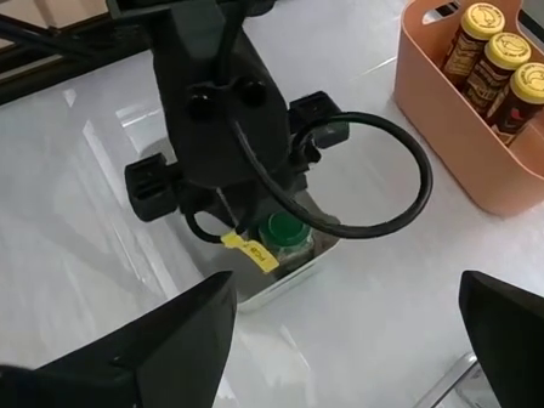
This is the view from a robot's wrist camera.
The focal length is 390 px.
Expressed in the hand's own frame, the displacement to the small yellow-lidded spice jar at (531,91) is 23.1cm to the right, 3.8cm up and 35.6cm forward.
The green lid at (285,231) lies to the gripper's left.
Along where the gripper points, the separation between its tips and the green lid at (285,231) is 22.4cm.
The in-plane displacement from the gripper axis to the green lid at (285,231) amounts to 3.3cm to the left and 7.4cm down.
